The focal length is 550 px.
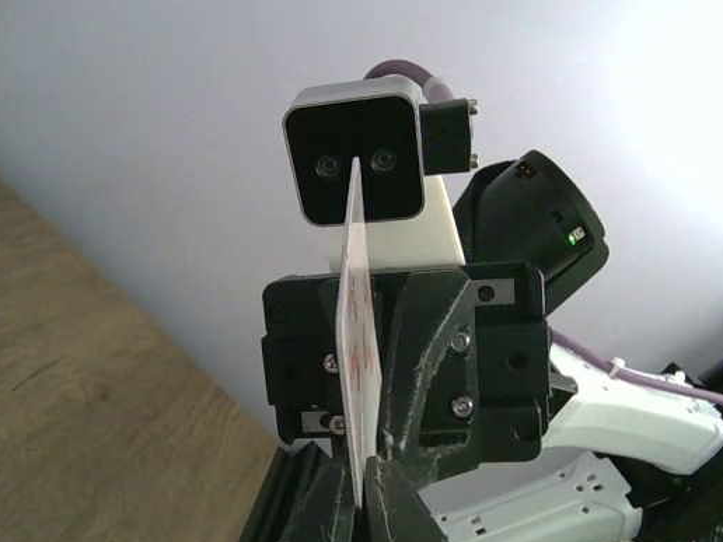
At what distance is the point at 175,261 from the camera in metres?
0.736

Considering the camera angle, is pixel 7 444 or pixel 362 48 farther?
pixel 362 48

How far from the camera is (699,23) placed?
0.633 m

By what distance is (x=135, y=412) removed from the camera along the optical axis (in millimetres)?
552

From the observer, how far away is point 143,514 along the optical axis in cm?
46.9

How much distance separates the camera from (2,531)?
1.212 ft

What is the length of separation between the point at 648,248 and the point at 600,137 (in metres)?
0.152

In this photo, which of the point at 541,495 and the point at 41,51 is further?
the point at 41,51

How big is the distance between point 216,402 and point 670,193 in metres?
0.614

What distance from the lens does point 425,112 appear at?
176mm

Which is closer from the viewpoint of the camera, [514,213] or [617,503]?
[514,213]

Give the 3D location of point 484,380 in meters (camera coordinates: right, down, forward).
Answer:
(0.044, 0.039, 0.195)

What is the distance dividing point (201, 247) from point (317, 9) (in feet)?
1.080

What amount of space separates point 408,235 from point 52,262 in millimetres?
565

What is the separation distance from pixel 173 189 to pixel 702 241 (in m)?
0.674

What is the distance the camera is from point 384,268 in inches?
8.08

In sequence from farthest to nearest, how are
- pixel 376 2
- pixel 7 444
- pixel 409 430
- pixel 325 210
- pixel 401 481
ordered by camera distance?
pixel 376 2, pixel 7 444, pixel 325 210, pixel 409 430, pixel 401 481

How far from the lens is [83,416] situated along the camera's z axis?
0.498 metres

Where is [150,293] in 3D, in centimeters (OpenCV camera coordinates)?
(-28.9, 3.1, 74.7)

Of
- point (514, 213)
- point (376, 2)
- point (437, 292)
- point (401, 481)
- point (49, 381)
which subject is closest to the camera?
point (401, 481)

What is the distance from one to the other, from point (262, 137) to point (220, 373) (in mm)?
326

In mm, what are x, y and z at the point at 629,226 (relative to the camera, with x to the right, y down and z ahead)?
(334, -56, 685)

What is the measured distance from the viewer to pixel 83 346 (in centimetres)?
56.5
